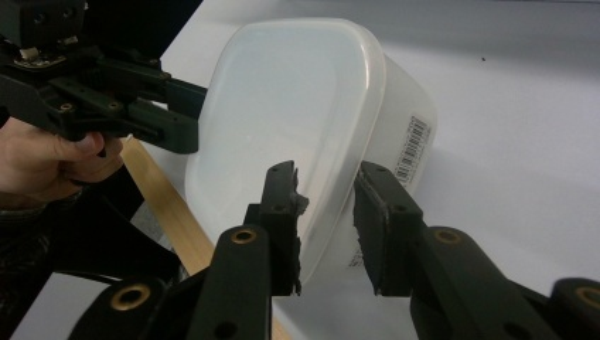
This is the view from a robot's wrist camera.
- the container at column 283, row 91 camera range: 13.3 cm
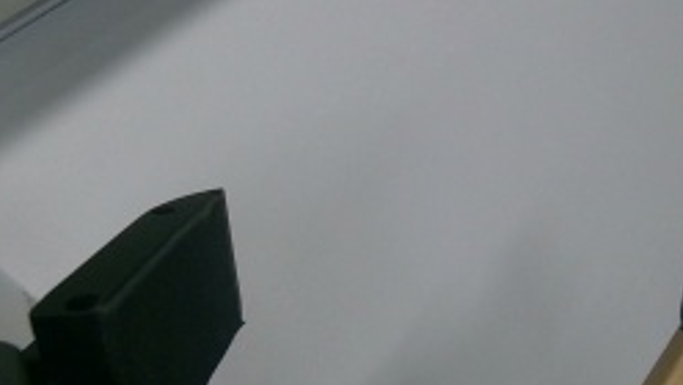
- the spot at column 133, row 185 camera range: 19.1 cm
